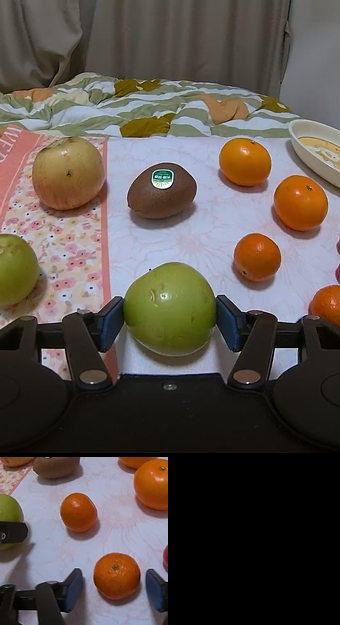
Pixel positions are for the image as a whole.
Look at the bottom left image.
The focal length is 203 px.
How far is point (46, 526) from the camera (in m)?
0.211
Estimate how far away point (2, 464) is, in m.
0.304
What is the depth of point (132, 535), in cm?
20.0
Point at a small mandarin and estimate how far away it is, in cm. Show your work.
Location: (117, 575)
Edges: (93, 576), (140, 576)
Apparent size = 140 - 93 = 47 px
True size ≈ 3.6 cm
Depth = focal length × true size / apparent size = 203 × 3.6 / 47 = 15.5 cm
